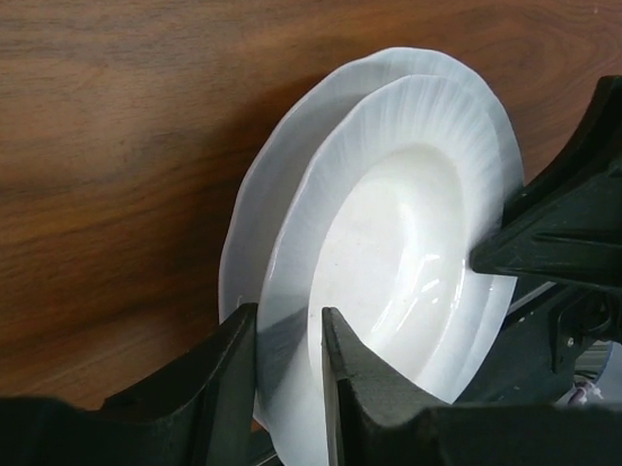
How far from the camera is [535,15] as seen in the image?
312 millimetres

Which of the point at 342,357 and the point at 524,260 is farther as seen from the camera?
the point at 524,260

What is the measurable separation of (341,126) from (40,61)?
0.349 feet

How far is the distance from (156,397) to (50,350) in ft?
0.41

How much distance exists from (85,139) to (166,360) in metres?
0.10

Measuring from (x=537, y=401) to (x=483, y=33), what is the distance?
0.34 m

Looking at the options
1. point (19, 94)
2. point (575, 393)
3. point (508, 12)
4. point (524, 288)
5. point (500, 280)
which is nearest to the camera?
point (19, 94)

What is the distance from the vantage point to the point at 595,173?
20.7cm

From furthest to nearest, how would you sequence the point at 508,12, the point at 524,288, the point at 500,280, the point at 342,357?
1. the point at 524,288
2. the point at 508,12
3. the point at 500,280
4. the point at 342,357

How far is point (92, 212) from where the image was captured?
0.17 metres

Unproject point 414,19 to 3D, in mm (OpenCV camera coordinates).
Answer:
(58, -120, 247)

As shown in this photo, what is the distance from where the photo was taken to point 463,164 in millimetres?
217

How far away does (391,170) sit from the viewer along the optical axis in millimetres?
207

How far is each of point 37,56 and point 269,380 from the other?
135mm

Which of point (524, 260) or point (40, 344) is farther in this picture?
point (524, 260)

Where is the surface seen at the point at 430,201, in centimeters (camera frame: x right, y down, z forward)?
(6.2, -1.6, 22.8)

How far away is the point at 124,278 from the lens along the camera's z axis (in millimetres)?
181

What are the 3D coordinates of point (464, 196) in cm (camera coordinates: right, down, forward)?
(8.0, -1.9, 22.8)

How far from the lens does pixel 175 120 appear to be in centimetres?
18.2

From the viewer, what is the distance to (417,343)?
24.5cm

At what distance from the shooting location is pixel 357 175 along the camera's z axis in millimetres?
160

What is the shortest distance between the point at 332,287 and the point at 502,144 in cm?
12.2
